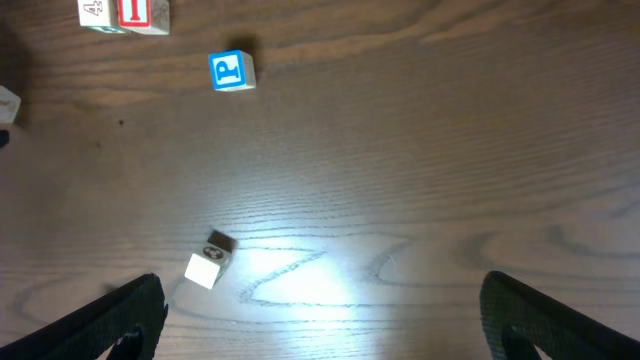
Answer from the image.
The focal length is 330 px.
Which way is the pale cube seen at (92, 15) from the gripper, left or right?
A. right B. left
B
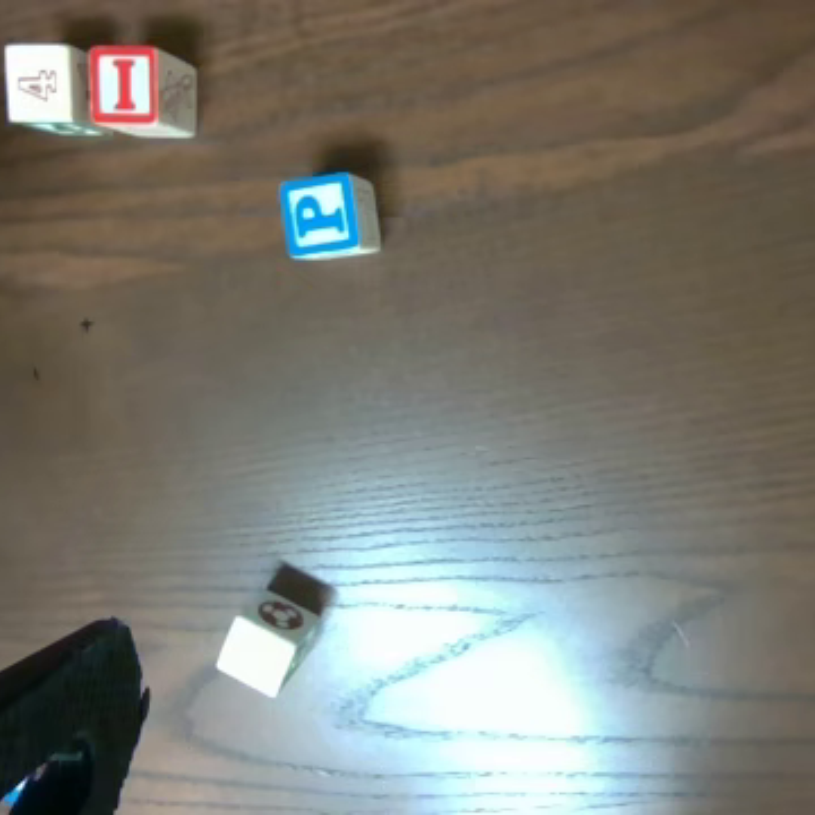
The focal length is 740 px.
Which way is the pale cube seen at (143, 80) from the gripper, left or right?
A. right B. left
B
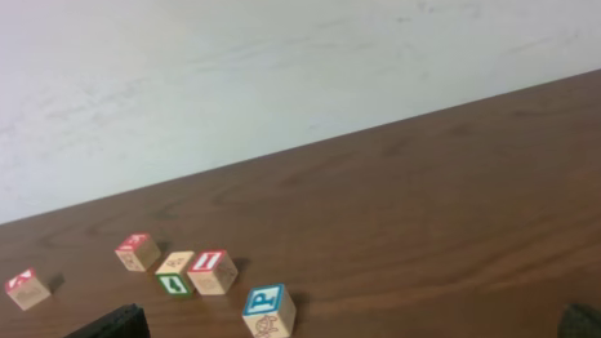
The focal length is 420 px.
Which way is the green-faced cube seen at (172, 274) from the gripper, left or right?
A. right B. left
B
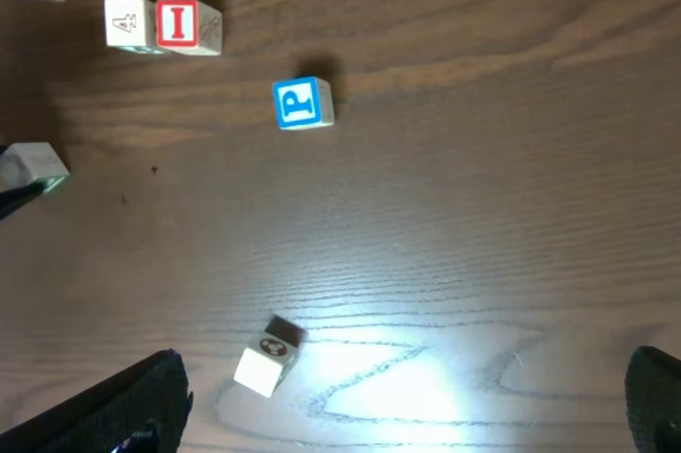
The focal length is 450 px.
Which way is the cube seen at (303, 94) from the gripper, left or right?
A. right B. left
B
